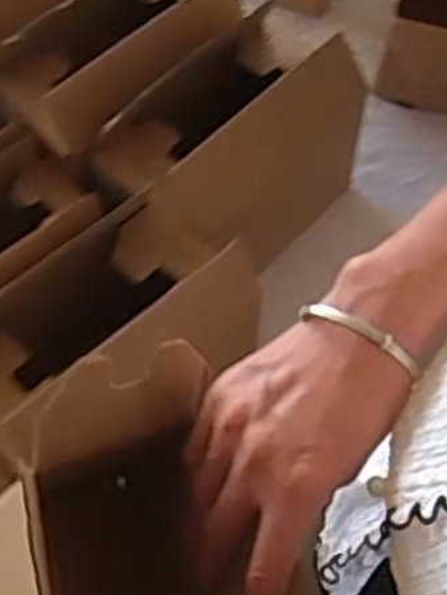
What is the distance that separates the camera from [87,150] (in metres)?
0.793

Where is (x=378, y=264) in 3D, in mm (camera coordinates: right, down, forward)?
(76, -16, 443)

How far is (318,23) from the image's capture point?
105.3 centimetres

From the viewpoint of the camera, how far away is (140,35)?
775mm

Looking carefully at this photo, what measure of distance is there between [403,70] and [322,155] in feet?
0.563

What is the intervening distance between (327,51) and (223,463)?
476mm

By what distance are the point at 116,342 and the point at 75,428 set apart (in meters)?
0.223

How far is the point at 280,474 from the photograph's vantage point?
0.400 metres

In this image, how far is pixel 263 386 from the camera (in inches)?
16.71

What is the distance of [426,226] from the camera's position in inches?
17.92

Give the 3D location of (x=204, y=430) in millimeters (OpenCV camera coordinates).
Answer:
(-9, 63, 440)

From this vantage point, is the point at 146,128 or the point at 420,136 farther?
the point at 420,136

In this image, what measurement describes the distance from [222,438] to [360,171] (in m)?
0.612

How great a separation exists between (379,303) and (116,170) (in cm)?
42.6

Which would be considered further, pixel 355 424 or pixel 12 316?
pixel 12 316

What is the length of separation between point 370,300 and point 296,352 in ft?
0.141

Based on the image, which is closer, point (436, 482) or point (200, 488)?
point (436, 482)

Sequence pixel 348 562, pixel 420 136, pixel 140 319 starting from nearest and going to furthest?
pixel 348 562, pixel 140 319, pixel 420 136

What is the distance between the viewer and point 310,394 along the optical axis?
418 mm

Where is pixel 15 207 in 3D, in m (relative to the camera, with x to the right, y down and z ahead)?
(-0.182, -0.079, 0.799)

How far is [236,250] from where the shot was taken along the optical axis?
27.27 inches

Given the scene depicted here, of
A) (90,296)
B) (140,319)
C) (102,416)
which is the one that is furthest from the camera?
(90,296)

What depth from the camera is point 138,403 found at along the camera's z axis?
451 mm
